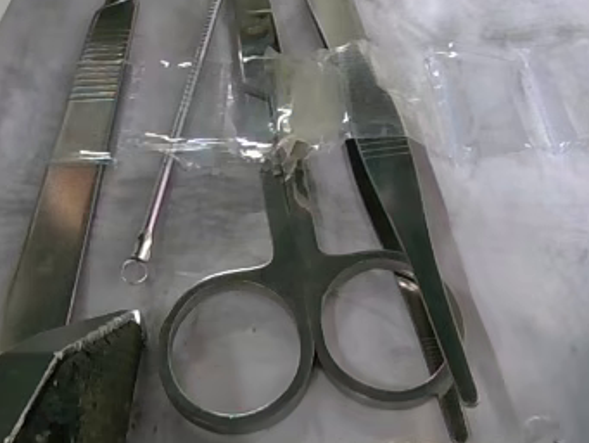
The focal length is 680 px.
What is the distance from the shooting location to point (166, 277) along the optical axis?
0.109m

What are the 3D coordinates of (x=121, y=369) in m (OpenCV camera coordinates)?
(-0.023, 0.020, 0.091)

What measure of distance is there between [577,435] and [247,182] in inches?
2.63

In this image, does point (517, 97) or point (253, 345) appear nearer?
point (253, 345)

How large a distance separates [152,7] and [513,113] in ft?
0.272

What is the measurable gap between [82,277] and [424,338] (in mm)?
55

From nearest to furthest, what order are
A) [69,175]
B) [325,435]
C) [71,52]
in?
[325,435] → [69,175] → [71,52]

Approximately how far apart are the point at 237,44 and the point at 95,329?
0.078 m

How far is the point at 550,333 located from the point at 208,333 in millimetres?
52

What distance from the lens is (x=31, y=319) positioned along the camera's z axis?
0.102 meters

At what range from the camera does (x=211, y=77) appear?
0.140 m

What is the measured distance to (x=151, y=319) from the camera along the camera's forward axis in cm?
10.4

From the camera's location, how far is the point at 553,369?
0.096m

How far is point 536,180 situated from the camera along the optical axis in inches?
4.62

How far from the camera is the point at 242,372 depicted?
0.321 ft

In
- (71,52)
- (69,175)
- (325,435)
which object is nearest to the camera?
(325,435)

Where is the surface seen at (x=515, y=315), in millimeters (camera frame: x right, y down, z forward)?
(34, 14, 102)

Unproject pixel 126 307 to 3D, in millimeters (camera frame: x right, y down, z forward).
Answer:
(-26, 13, 105)

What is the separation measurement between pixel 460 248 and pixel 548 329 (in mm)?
19

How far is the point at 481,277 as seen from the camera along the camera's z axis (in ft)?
0.349

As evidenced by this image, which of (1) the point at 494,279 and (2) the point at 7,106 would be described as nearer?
(1) the point at 494,279

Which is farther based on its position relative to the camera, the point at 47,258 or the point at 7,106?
the point at 7,106

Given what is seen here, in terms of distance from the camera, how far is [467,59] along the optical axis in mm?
140
